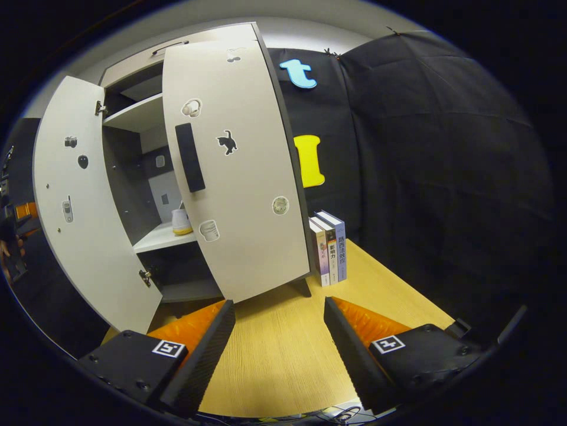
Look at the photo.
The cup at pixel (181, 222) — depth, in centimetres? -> 43.3 cm
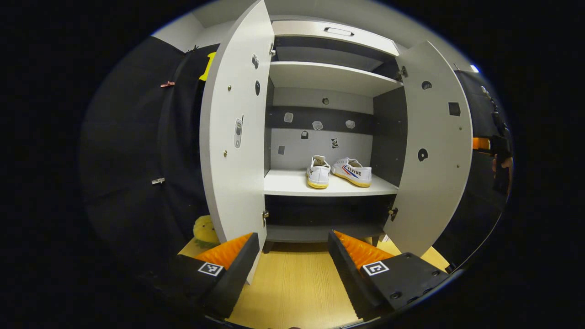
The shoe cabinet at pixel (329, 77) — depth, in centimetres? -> 44.9 cm
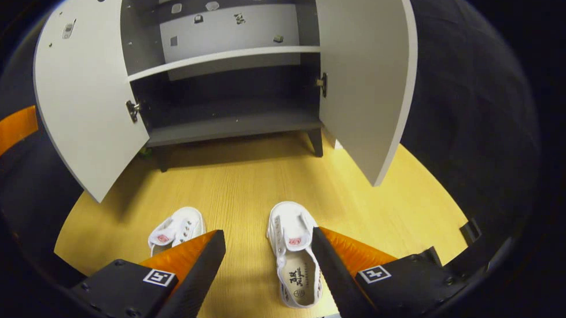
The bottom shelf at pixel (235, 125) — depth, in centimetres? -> 44.4 cm
